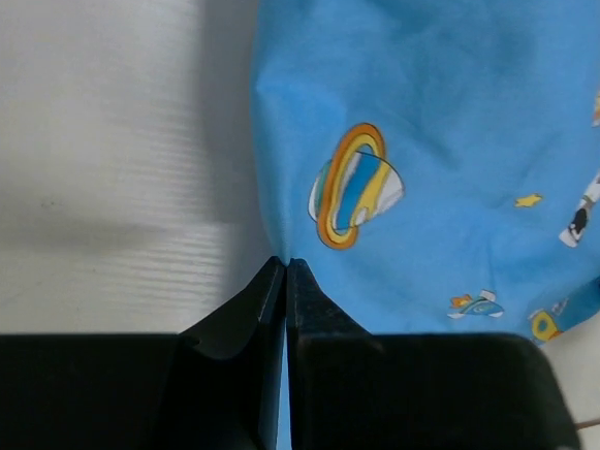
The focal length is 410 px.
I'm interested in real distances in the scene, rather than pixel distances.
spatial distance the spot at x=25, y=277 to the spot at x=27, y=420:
12.0 centimetres
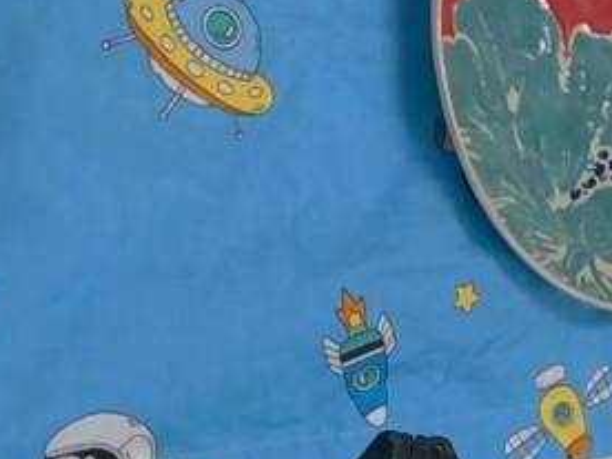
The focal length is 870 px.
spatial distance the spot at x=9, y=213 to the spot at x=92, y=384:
5.9 centimetres
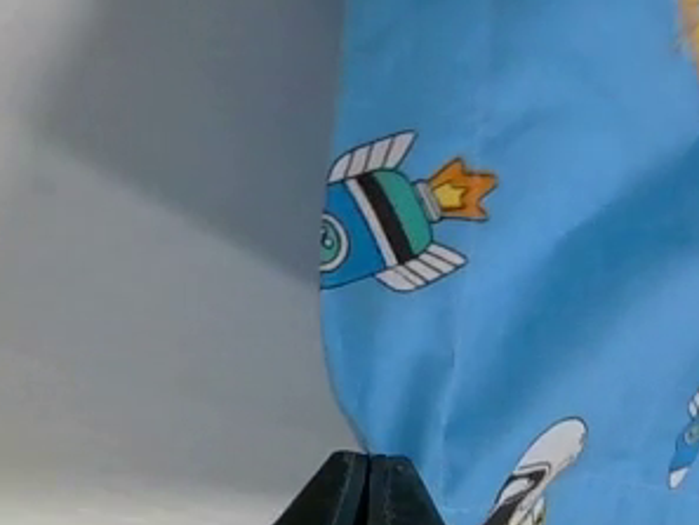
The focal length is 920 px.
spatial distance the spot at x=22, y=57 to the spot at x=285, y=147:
7.2 centimetres
